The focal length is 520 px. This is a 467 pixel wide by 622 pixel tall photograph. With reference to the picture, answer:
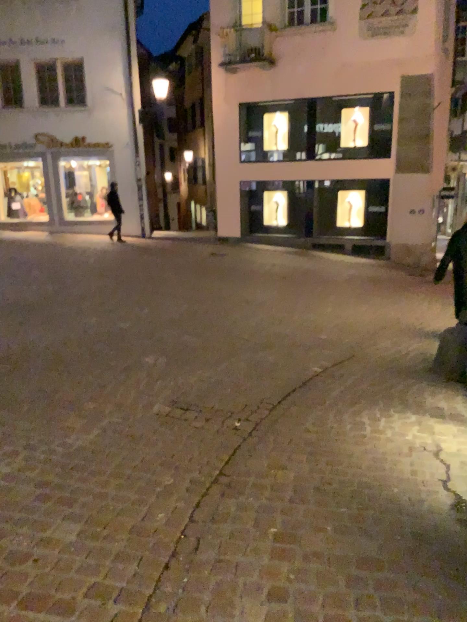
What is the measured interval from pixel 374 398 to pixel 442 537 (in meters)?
1.75

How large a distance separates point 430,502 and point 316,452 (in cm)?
70

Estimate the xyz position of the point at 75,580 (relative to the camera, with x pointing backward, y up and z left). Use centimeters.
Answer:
(-184, -98, 55)

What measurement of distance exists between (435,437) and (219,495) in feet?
4.72

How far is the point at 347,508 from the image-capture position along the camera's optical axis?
232cm

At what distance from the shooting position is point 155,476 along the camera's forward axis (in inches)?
102

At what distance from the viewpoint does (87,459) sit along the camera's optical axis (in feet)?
8.90

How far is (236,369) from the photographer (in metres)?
4.43

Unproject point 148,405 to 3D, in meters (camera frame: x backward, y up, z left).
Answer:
(-3.51, -0.68, 0.57)

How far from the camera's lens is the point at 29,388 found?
3.69 meters

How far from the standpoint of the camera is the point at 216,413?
137 inches

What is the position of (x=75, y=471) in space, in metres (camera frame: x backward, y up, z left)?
(-2.58, -0.83, 0.78)

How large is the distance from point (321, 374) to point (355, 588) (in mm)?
2674

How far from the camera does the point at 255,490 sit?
2480mm

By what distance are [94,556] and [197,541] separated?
0.40 m

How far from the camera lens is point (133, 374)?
13.5 feet

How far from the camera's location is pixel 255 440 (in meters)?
3.09
